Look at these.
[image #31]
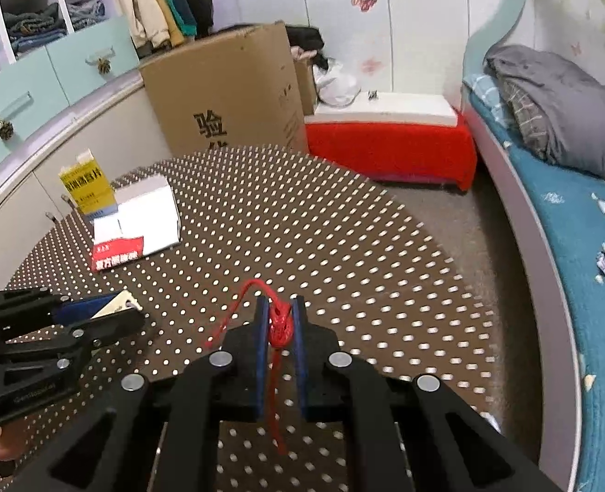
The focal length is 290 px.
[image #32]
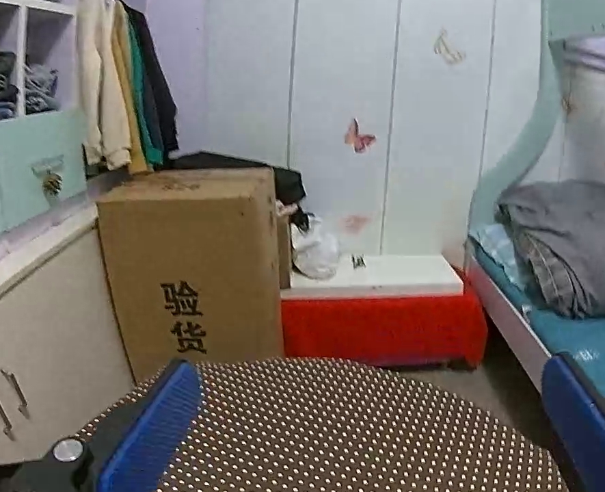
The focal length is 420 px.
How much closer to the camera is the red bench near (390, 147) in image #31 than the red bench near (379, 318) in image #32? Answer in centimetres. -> 33.1 cm
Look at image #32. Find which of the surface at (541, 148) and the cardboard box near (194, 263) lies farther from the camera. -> the surface at (541, 148)
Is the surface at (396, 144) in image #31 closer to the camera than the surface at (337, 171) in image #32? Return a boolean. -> true
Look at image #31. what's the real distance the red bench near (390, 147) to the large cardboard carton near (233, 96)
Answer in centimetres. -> ~70.6 cm
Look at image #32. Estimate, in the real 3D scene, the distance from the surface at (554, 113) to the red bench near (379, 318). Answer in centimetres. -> ~113.9 cm
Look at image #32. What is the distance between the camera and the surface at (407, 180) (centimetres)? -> ~167.4 cm
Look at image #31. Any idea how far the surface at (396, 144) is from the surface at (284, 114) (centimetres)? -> ~53.5 cm
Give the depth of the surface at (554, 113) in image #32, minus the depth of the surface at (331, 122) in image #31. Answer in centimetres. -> 33.7 cm
